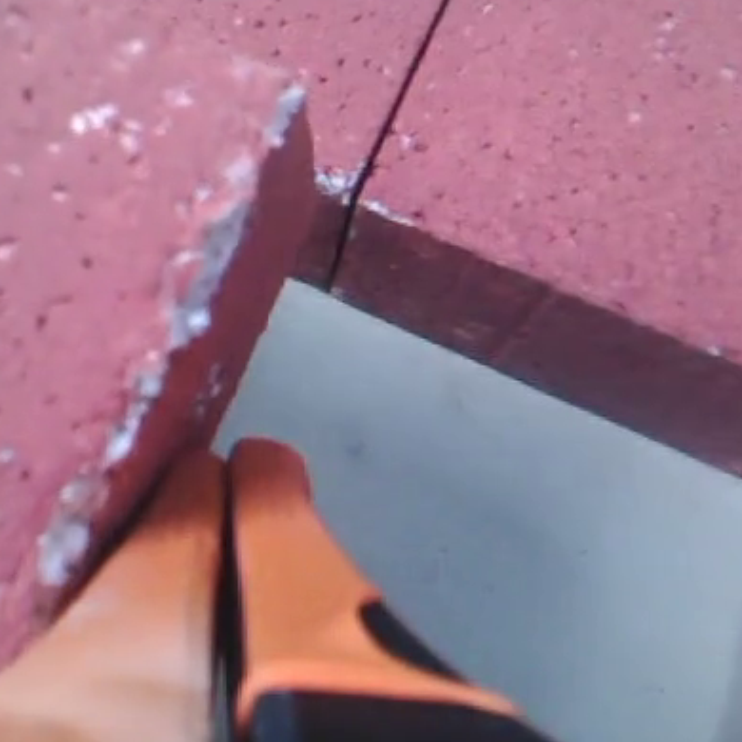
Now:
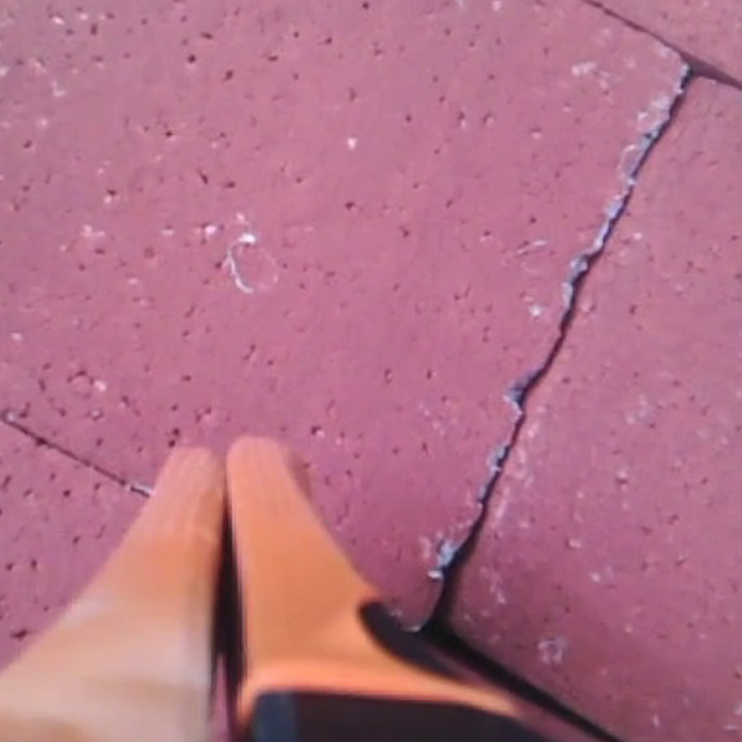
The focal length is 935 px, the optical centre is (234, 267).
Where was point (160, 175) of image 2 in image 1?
hidden
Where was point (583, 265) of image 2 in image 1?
out of view
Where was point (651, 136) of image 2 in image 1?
out of view
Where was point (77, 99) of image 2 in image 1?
hidden
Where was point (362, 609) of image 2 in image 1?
on the gripper
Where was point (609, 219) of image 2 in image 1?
out of view
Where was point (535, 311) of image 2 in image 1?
out of view
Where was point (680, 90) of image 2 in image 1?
out of view
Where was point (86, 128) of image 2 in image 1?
hidden
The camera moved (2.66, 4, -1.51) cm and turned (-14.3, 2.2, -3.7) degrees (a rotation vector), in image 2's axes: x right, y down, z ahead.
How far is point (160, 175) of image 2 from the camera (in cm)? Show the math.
Match in image 1: hidden, so can't triangulate
Depth ≈ 16.9 cm
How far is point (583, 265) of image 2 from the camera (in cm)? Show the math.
Match in image 1: out of view, so can't triangulate
Depth ≈ 17.3 cm
